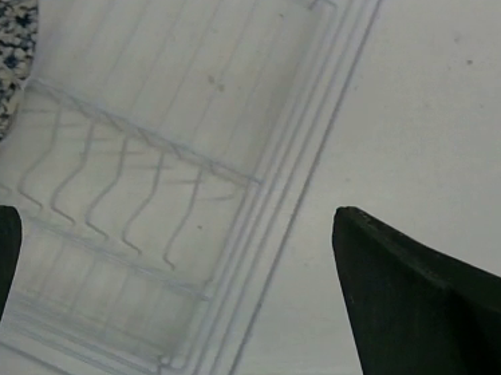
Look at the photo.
What's the sideways correction so the jaws line up with the rack at (x=219, y=138)?
Answer: right by 2.8cm
Tell me the along-axis distance from the gripper's tips to the rack at (x=219, y=138).
Answer: 23.8cm
